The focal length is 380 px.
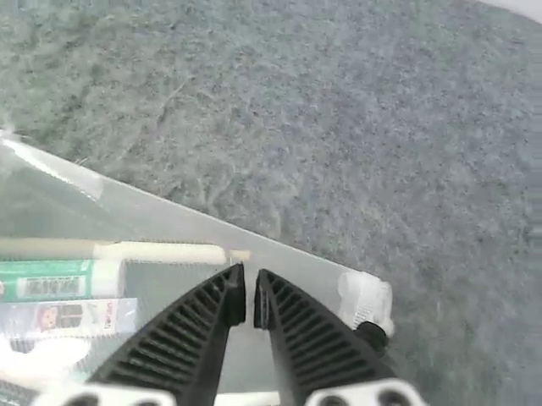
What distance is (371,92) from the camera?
12.19 inches

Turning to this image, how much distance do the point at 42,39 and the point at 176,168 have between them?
0.141m

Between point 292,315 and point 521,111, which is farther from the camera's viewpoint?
point 521,111

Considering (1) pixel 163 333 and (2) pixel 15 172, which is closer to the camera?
(1) pixel 163 333

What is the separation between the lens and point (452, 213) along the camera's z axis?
27.5 cm

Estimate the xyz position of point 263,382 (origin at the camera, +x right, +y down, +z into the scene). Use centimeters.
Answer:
(-0.8, 9.3, 19.8)

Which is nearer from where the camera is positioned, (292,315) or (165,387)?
(165,387)

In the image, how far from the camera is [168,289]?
0.657ft

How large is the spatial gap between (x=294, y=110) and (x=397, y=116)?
0.086 meters

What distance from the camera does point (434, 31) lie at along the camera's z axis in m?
0.358

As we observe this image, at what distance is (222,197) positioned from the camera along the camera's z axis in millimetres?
237

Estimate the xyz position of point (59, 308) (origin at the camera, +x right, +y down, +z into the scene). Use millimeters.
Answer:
(-107, 51, 187)

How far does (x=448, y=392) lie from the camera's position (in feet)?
0.711

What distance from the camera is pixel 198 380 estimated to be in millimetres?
87

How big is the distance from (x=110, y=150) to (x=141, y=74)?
0.067 meters

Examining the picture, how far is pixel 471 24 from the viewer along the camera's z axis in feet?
1.220

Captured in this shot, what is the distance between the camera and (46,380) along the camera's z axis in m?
0.174

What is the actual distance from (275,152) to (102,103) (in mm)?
120

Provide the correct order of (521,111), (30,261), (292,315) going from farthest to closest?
(521,111), (30,261), (292,315)

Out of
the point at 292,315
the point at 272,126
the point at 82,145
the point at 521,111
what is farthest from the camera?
the point at 521,111

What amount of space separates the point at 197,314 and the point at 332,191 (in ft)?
0.561

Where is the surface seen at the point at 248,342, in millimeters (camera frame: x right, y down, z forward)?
(-16, 74, 204)

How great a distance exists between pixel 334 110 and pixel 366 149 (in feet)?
0.130
